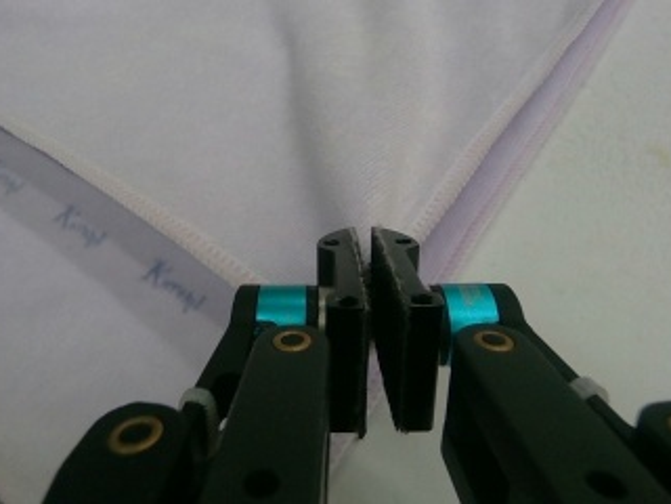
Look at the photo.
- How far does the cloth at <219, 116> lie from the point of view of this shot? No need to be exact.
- About 19 centimeters from the camera.
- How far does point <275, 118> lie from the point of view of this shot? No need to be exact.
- About 18 centimeters from the camera.
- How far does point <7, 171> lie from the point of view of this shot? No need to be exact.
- About 19 centimeters from the camera.
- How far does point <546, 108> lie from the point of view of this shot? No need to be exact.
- About 18 centimeters from the camera.
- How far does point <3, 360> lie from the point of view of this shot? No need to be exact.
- About 15 centimeters from the camera.
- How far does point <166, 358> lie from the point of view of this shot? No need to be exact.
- About 14 centimeters from the camera.
